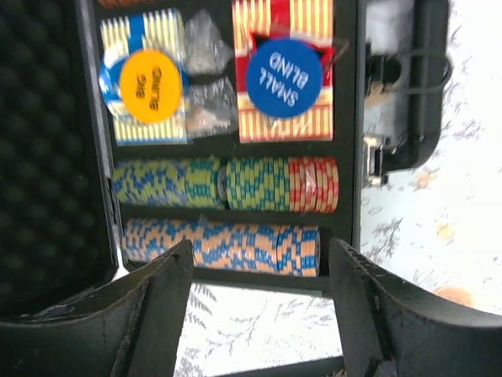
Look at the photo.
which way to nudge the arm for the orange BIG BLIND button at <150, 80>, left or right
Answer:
left
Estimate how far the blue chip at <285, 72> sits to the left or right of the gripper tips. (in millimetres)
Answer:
right: 15 mm
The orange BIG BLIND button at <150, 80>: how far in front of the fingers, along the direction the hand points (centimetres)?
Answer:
about 13.2 cm
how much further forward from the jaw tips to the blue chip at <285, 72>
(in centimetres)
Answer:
about 11.1 cm
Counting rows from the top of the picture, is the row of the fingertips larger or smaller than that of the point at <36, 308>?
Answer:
smaller
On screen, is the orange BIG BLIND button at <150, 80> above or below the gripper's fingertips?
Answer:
above
